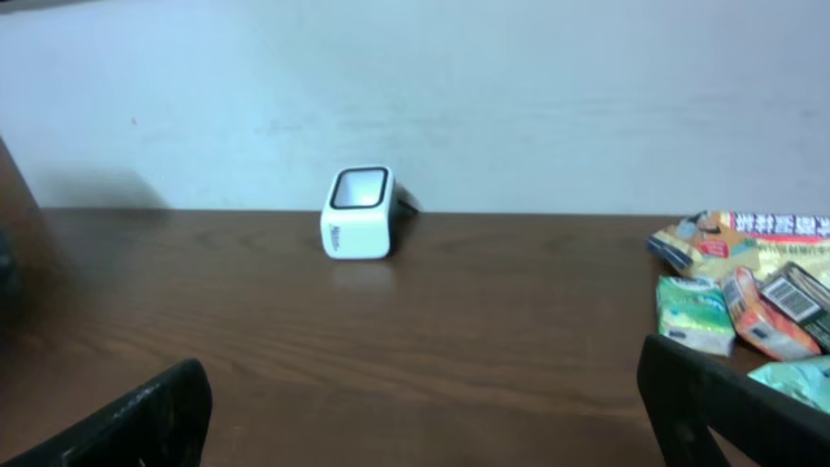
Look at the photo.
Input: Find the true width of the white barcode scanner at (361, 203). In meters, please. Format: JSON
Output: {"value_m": 0.090}
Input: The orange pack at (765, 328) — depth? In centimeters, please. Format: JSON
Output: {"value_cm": 32.5}
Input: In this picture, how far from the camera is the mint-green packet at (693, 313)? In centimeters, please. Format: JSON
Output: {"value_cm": 35.6}
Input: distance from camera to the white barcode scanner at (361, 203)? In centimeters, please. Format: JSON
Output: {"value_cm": 54.4}
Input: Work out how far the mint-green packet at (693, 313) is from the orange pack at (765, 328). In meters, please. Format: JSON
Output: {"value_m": 0.048}
